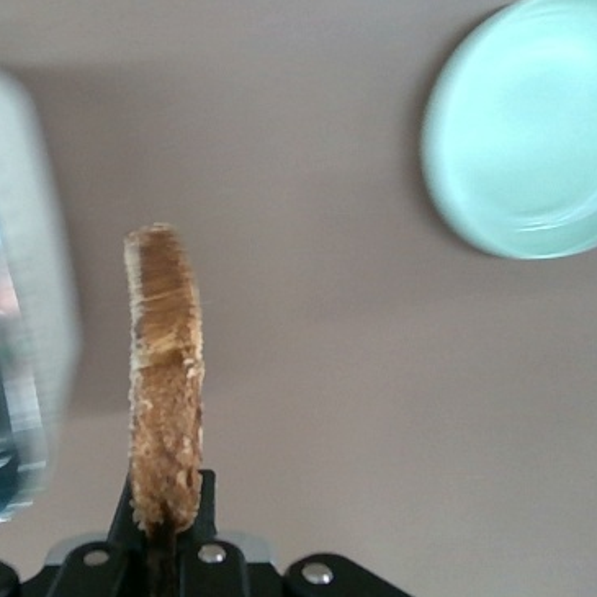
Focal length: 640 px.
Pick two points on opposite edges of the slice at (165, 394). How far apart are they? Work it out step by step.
Real size ≈ 7.2 cm
Opposite edges: (162, 224), (169, 530)
Size in pixels = √((169 − 162)² + (530 − 224)²) = 306 px
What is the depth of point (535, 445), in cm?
58.3
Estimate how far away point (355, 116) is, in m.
0.476
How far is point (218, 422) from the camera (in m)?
0.546
